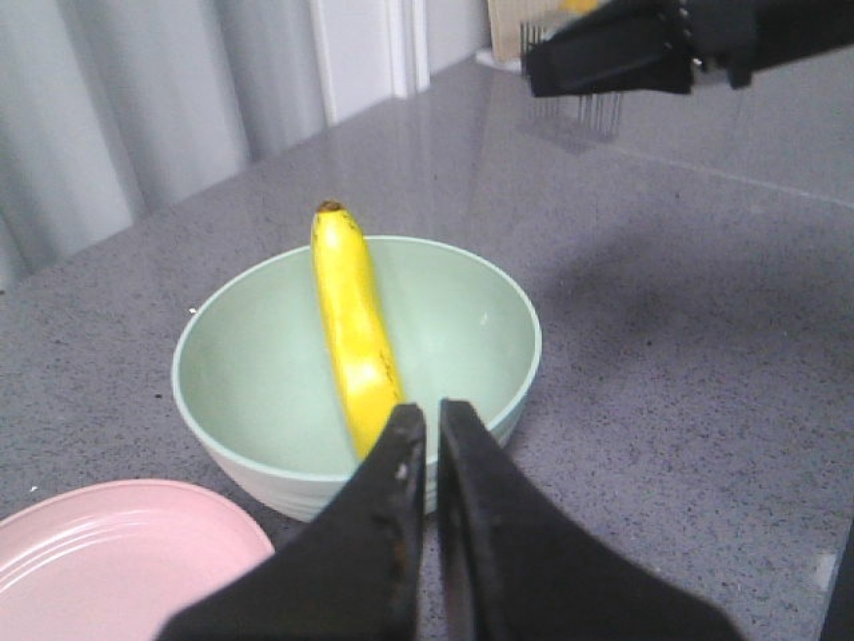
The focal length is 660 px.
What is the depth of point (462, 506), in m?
0.090
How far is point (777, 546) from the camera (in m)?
0.358
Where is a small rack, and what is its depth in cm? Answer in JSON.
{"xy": [573, 119], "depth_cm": 82.5}
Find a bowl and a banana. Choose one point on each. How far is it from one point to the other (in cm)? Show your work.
Bowl: pixel (239, 387), depth ≈ 38.9 cm
Banana: pixel (354, 335), depth ≈ 39.0 cm
Offset in the image plane ≈ 7.4 cm
Depth offset = 39.0 - 38.9 = 0.1 cm
Total distance = √(offset in the image plane² + depth offset²) = √(7.4² + 0.1²) = 7.4 cm
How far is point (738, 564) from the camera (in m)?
0.350
